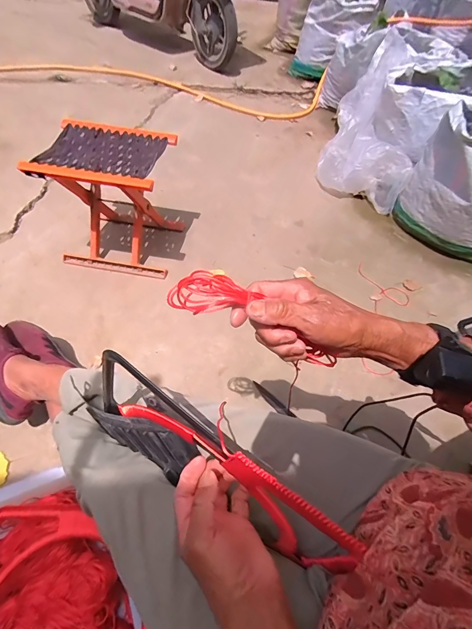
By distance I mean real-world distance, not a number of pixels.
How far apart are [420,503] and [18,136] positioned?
6.414ft

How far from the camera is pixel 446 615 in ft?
0.715

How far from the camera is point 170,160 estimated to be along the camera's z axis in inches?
55.80

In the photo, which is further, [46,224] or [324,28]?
[324,28]

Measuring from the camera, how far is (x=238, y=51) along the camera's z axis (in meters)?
2.207

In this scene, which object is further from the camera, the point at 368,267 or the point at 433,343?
the point at 368,267

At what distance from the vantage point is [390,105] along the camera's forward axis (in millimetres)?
1281

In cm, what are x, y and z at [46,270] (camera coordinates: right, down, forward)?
(-58.2, -13.4, 102.0)

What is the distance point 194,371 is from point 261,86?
6.582 feet

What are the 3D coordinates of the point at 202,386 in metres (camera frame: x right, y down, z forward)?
(-0.084, 0.181, 0.840)

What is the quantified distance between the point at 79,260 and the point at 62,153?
12.20 inches

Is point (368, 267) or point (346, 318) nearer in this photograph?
point (346, 318)

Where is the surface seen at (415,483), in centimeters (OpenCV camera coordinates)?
(19.0, 17.9, 35.3)

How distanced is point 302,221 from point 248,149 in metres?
0.585

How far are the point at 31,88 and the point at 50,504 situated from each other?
79.02 inches

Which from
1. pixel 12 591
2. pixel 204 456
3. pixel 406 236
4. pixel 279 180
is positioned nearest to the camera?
pixel 204 456

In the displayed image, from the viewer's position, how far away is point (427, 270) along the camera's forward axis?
1.153 metres

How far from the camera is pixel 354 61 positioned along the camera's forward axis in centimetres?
163.5

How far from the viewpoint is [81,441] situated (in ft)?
1.686

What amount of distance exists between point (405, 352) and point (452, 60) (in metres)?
1.622

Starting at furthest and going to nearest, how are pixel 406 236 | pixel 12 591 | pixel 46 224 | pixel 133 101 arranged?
1. pixel 133 101
2. pixel 406 236
3. pixel 46 224
4. pixel 12 591

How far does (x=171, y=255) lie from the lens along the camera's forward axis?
1.105 meters

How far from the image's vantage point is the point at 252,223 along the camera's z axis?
4.024 feet
